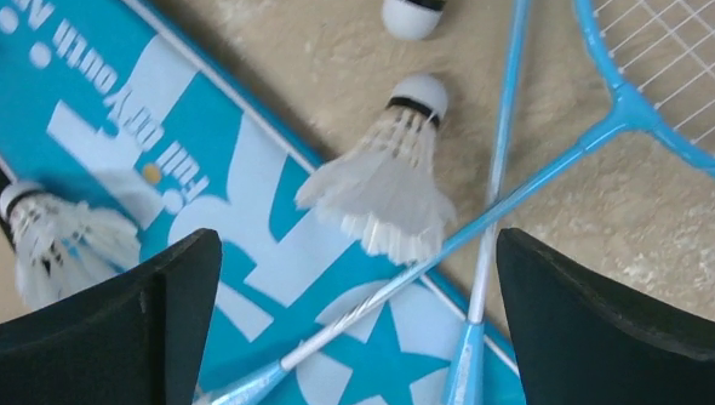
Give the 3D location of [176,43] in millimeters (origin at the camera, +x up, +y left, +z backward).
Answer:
(79, 90, -260)

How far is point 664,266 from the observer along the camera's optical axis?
24.3 centimetres

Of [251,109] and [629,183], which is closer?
[629,183]

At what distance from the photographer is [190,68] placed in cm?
26.1

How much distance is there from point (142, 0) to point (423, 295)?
0.204 metres

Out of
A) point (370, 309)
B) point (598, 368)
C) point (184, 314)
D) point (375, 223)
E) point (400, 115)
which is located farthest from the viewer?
point (370, 309)

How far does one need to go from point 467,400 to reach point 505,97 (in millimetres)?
144

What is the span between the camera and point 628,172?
0.239 metres

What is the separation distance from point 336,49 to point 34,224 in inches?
7.21

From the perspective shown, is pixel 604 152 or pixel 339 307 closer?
pixel 604 152

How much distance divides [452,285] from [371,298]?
1.66 inches

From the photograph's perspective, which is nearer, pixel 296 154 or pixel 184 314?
pixel 184 314

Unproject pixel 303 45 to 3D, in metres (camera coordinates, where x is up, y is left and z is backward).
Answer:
(0.081, 0.028, -0.268)

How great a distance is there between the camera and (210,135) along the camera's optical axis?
271 mm

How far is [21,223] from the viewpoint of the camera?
0.940ft

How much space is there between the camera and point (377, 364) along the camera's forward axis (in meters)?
0.282

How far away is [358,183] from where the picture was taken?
0.681ft

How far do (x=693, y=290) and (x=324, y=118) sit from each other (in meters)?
0.195

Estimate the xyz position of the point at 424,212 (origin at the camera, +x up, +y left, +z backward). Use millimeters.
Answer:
(-4, -27, -212)

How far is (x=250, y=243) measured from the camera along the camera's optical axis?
0.925ft

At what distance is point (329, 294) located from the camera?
0.278 m

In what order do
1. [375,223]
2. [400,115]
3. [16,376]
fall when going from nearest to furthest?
1. [16,376]
2. [375,223]
3. [400,115]

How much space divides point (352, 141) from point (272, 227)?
0.061 meters
